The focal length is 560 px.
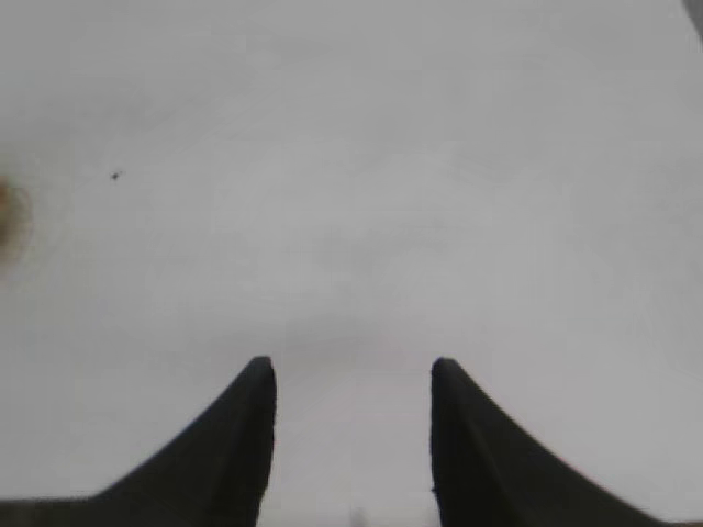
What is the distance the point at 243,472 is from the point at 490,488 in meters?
0.04

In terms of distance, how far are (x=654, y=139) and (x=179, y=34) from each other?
349 mm

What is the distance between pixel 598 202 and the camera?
1.131 feet

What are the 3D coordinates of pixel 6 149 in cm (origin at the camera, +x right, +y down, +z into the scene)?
(-24.5, -7.1, 39.9)

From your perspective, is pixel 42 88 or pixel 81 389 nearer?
pixel 81 389

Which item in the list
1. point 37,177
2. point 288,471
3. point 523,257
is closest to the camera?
point 288,471

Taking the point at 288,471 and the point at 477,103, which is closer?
the point at 288,471

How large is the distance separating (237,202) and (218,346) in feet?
0.32

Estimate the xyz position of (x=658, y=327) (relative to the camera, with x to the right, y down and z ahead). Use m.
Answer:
(0.162, 0.041, 0.304)

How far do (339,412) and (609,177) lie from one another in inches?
8.61

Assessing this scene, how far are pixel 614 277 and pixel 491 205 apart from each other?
0.08 meters

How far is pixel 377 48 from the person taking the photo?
41.9cm

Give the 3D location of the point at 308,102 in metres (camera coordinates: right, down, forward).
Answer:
(-0.033, -0.105, 0.398)

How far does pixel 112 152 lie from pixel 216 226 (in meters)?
0.10

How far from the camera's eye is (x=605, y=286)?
0.32m

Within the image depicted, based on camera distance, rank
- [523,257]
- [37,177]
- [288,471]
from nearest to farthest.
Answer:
1. [288,471]
2. [523,257]
3. [37,177]

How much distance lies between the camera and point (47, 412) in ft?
1.01

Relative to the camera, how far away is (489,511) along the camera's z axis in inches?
3.11

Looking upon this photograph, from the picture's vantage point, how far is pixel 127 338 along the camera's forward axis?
1.062 feet

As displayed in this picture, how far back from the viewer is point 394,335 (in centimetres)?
31.2

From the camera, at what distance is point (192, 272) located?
0.34 meters

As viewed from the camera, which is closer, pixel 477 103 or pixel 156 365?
pixel 156 365

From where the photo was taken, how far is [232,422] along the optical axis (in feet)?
0.30
